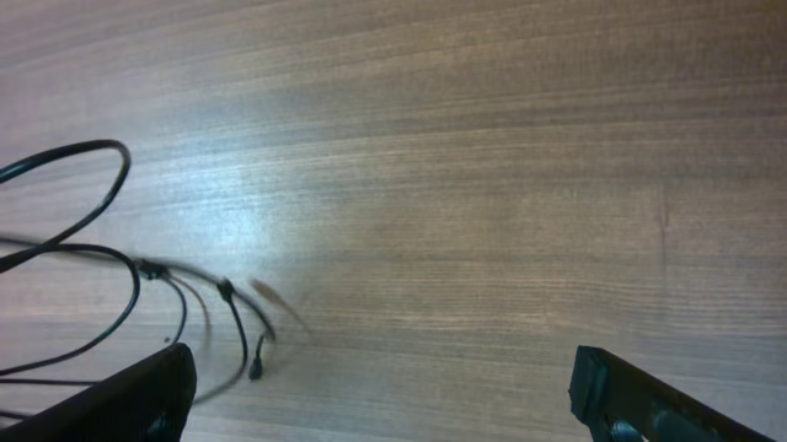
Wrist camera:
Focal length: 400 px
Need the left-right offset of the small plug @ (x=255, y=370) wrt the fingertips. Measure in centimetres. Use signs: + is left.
+11.4

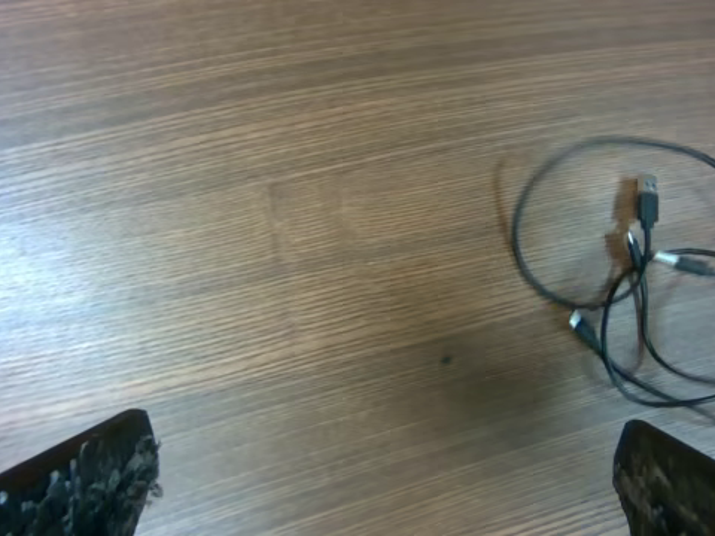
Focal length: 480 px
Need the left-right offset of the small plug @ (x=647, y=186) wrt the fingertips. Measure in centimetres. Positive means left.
-16.6

